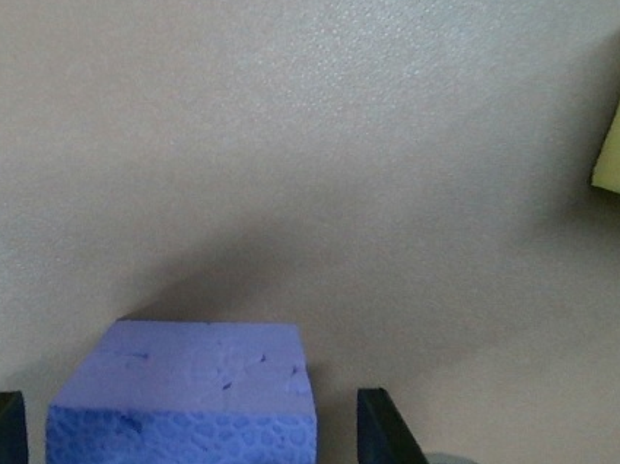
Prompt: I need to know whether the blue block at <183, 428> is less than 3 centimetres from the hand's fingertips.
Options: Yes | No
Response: No

